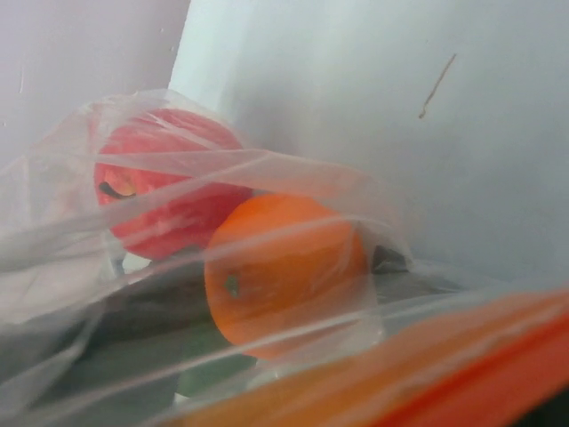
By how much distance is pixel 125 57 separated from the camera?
33.2 centimetres

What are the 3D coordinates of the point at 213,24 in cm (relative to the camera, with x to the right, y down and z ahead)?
(-5.4, -14.4, 26.5)

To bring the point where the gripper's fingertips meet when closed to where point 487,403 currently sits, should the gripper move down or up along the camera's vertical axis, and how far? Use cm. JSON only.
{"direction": "down", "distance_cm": 2.0}

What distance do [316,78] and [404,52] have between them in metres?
0.05

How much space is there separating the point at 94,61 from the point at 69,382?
1.114 feet

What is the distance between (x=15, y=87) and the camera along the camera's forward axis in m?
0.30

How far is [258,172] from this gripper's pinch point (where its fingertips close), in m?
0.06

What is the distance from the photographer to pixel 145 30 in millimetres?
329

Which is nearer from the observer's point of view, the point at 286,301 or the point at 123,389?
the point at 123,389

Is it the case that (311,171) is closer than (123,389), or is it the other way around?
(123,389)

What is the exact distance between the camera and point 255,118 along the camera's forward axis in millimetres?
221

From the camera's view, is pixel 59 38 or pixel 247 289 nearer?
pixel 247 289

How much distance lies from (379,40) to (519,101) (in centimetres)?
6.8

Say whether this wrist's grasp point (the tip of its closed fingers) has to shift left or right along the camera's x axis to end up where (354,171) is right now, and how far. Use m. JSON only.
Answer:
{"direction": "right", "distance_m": 0.034}

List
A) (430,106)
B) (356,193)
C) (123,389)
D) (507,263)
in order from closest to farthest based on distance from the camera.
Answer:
(123,389) < (507,263) < (430,106) < (356,193)

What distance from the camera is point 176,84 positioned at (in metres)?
0.31

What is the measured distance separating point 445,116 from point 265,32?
13.5cm

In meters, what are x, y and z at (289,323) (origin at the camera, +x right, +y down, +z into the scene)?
(0.002, 0.037, 0.115)

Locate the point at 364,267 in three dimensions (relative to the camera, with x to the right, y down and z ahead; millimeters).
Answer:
(30, 21, 131)

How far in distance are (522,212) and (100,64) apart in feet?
1.17

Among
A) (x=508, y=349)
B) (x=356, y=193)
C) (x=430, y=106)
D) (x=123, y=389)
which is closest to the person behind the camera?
(x=508, y=349)

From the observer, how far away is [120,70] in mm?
336

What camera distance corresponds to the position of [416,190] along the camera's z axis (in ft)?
0.46

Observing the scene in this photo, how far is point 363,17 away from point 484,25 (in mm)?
57

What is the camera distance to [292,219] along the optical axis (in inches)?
4.99

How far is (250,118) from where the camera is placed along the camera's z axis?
225 millimetres

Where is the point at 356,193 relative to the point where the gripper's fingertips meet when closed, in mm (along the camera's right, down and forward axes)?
(34, -25, 8)
